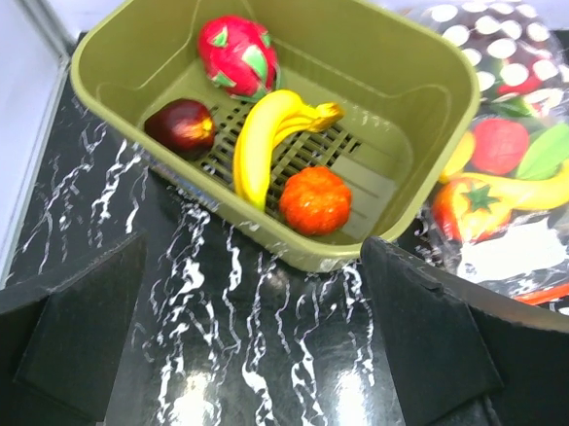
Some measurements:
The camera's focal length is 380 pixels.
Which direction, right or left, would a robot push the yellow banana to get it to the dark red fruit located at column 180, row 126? left
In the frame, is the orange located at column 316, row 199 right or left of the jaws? right
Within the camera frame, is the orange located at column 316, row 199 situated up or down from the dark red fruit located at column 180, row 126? down
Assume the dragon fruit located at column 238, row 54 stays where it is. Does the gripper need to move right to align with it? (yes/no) no
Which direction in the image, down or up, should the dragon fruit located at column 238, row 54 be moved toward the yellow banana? down
